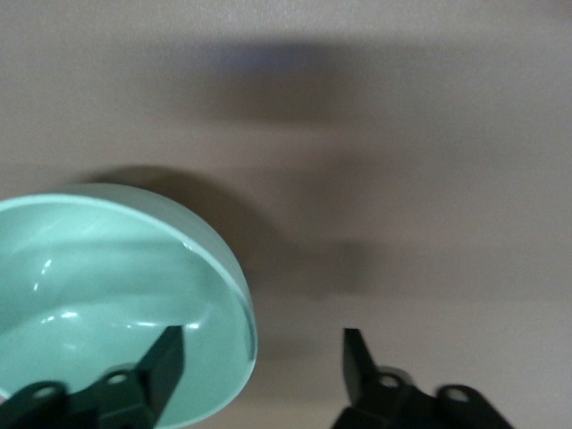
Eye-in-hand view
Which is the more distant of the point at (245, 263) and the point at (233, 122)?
the point at (245, 263)
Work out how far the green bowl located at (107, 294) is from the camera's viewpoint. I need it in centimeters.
18.8 cm
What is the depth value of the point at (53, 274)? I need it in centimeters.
17.3 cm
